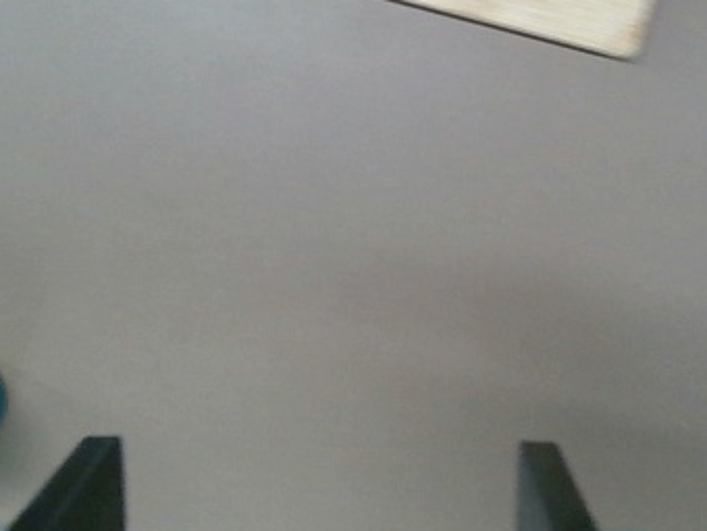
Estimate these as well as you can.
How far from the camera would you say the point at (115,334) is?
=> around 53.9cm
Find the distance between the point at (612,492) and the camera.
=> around 51.7cm
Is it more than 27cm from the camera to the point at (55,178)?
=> yep
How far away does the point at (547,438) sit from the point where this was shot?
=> around 51.6cm
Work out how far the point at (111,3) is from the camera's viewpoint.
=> around 49.4cm
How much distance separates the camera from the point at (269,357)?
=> around 52.9cm
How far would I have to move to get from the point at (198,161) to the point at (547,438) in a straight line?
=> around 28.0cm
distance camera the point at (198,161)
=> around 50.8cm
